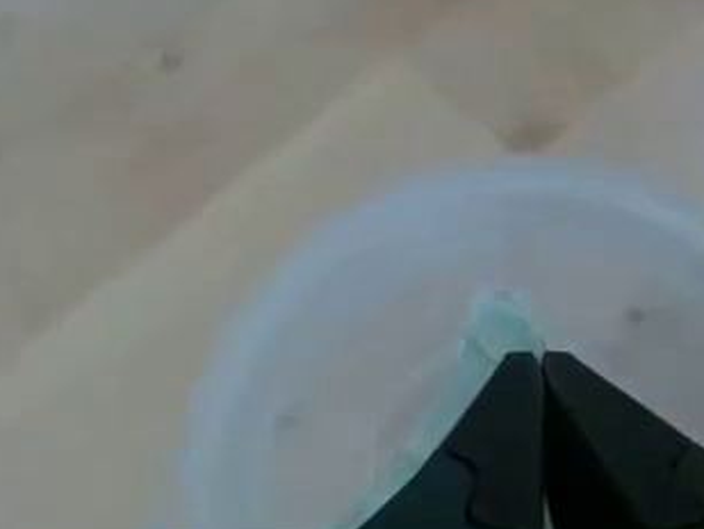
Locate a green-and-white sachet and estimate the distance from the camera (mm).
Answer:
[502, 318], 170 mm

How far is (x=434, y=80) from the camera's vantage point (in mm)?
190

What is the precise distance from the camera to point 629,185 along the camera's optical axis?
0.565 ft

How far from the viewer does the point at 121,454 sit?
17.7 cm

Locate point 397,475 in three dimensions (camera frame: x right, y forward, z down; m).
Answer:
(0.011, 0.164, 0.047)

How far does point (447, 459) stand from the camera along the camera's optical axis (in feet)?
0.235

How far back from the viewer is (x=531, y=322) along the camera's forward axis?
168 millimetres

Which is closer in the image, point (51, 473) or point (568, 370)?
point (568, 370)

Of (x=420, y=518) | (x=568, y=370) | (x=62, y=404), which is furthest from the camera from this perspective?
(x=62, y=404)

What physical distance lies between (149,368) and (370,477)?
58 millimetres

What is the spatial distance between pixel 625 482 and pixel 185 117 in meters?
0.163

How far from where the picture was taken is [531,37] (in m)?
0.189

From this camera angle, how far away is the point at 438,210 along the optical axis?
0.180 m

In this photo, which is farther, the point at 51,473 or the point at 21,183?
the point at 21,183

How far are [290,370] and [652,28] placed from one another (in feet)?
0.417

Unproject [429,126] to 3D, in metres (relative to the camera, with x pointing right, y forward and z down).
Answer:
(0.020, 0.187, -0.035)

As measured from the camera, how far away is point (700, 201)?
0.168 m

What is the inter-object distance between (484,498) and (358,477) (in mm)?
106
